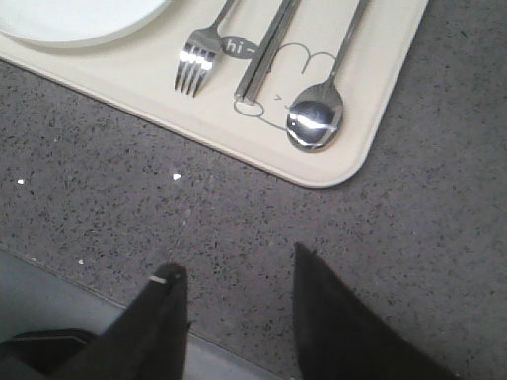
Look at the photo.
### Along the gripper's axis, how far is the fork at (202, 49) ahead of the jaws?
258 millimetres

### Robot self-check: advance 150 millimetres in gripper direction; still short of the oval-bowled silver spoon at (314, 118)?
Yep

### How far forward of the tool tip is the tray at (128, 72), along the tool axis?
254 millimetres

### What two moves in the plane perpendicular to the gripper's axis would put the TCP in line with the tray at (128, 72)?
Left: 81 millimetres, then up: 8 millimetres

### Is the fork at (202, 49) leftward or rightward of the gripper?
Left

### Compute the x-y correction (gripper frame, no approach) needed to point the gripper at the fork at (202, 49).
Left: 27 millimetres, then up: 24 millimetres

